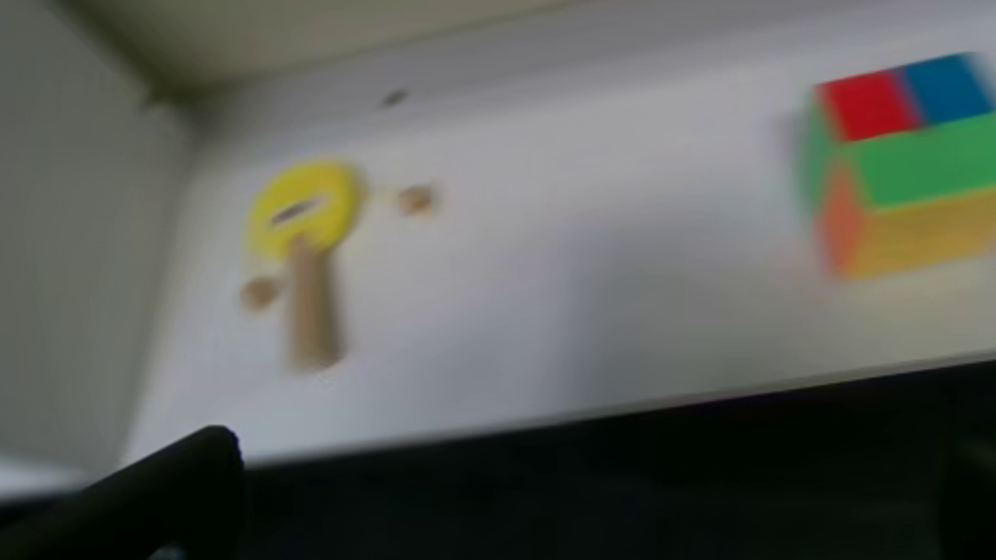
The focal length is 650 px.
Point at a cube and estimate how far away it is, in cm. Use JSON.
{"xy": [921, 171], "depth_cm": 19.3}
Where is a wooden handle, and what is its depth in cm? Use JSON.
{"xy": [312, 318], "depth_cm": 26.5}
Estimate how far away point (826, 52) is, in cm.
28.3
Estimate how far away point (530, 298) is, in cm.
25.5
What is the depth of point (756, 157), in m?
0.265
